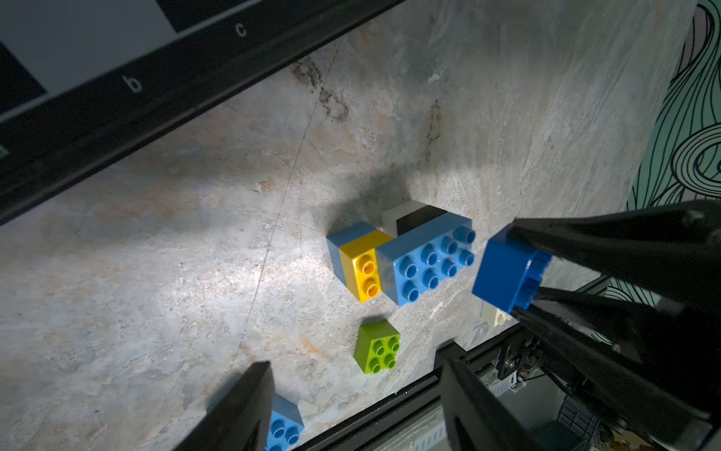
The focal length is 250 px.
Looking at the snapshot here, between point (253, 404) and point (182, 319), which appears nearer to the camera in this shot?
point (253, 404)

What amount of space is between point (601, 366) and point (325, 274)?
0.503 ft

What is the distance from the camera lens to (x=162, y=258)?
133mm

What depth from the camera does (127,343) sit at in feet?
0.445

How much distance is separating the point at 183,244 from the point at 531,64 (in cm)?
31.2

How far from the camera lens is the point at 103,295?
125 mm

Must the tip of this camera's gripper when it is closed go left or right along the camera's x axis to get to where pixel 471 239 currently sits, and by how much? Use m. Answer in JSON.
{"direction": "right", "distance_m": 0.076}

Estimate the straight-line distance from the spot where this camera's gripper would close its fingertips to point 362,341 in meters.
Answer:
0.125

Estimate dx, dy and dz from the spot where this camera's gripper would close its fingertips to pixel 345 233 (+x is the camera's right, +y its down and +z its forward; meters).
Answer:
(-0.008, -0.048, 0.082)

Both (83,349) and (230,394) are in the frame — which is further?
(83,349)

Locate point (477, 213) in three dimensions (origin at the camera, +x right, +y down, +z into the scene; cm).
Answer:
(12.3, -1.6, 25.6)

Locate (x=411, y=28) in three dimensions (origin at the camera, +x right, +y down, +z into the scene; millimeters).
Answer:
(37, -124, 166)

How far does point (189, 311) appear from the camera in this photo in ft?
0.482

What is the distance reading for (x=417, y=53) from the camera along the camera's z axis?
0.568 ft

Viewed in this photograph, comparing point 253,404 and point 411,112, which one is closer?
point 253,404

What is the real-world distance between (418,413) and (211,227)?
12.15 inches

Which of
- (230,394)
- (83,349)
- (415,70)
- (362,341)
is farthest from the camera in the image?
(362,341)

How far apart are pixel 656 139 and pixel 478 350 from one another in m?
0.508

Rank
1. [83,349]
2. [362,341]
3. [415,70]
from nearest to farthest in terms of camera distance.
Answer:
[83,349], [415,70], [362,341]

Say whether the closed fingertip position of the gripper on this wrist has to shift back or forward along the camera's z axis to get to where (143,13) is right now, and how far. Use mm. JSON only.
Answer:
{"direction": "back", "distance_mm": 17}

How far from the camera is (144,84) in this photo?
0.270 feet

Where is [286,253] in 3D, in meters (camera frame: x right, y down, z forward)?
(-0.046, 0.015, 0.167)

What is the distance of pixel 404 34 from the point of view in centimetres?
16.5

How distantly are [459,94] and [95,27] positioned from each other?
0.208 meters

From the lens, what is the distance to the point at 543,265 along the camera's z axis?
12.4 cm

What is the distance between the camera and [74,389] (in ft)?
0.426

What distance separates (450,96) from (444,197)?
2.98 inches
